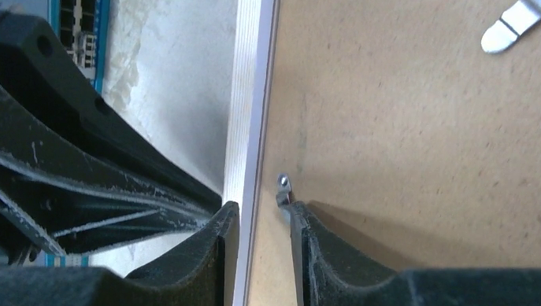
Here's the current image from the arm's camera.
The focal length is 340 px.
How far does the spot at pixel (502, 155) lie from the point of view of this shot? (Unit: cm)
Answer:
~9.9 centimetres
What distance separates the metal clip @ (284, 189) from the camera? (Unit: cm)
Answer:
~15.6 centimetres
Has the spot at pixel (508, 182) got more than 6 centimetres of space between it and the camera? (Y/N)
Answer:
Y
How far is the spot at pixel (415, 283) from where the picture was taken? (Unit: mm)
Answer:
~33 millimetres
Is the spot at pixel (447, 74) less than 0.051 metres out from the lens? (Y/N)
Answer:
N
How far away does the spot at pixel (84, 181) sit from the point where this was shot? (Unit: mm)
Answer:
~131 millimetres
